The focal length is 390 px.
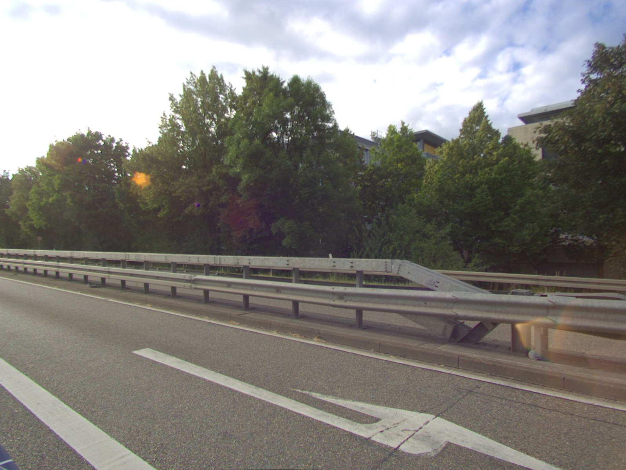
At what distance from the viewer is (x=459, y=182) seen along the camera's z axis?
81.6ft

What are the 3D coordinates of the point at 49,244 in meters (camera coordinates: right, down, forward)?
(-34.41, 1.18, 48.51)

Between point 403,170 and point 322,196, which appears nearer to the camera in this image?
point 322,196

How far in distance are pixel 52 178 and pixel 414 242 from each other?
128ft

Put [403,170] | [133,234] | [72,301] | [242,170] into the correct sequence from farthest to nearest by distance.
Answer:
[133,234], [403,170], [242,170], [72,301]

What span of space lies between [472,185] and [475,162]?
5.45 ft

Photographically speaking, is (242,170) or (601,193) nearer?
(601,193)

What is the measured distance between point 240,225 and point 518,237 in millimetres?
16276

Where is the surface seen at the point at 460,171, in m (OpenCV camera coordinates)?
(9.17, -3.87, 25.26)

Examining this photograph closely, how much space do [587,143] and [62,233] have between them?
46511 millimetres

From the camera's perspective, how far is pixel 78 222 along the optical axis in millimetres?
37000

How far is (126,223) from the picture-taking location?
34173 mm

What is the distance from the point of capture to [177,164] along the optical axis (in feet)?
87.6

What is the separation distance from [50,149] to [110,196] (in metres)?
8.48

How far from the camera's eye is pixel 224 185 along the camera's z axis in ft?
75.1

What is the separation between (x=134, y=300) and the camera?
29.9ft

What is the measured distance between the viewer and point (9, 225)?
54282 mm

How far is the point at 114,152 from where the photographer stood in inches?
1662

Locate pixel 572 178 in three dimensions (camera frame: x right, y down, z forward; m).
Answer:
(9.25, -1.98, 14.71)

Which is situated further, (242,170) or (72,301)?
(242,170)

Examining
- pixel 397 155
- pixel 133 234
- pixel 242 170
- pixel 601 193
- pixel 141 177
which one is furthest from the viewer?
pixel 133 234

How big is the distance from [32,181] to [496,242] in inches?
2100

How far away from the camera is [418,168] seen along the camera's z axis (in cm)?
3228
